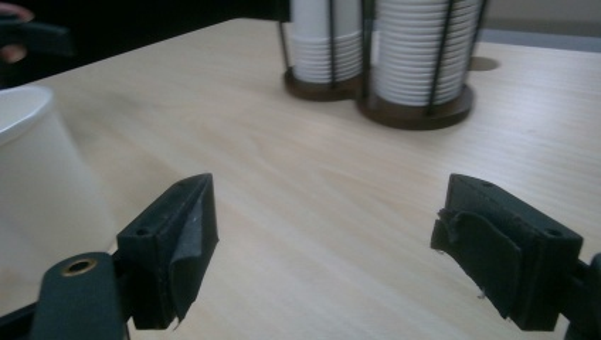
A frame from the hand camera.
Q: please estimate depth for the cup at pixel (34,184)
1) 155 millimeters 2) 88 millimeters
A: 1
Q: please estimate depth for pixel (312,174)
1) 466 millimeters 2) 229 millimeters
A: 2
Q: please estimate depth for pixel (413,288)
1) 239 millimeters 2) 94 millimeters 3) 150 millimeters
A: 3
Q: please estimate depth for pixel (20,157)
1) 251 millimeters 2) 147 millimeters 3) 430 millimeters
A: 2
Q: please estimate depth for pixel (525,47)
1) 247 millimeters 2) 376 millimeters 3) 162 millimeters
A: 2
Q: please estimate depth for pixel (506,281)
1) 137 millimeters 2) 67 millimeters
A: 2
